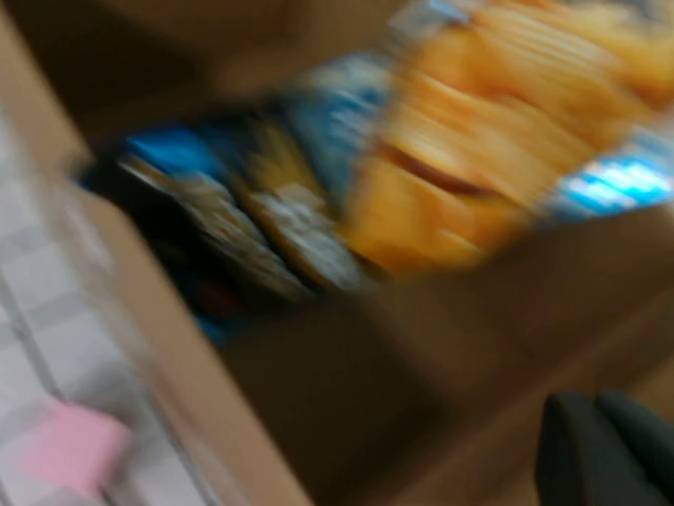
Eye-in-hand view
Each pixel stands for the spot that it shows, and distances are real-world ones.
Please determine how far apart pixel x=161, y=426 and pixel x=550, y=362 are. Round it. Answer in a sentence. Measured in 3D, the distance from pixel x=161, y=426 to pixel x=550, y=362 is 8 inches.
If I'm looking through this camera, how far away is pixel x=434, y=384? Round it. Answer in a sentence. Pixel x=434, y=384 is at a depth of 14 inches.
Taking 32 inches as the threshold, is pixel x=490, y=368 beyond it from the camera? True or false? false
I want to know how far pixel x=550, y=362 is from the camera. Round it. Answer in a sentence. The camera is separated from pixel x=550, y=362 by 14 inches.
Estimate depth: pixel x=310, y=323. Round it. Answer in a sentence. In camera coordinates, pixel x=310, y=323 has a depth of 14 inches.
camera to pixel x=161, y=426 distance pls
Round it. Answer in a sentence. The range from the camera to pixel x=161, y=426 is 13 inches.
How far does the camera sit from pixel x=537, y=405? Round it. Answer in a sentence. The estimated depth of pixel x=537, y=405 from the camera is 11 inches.
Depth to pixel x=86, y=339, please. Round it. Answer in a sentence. The distance between the lens and pixel x=86, y=339 is 13 inches.
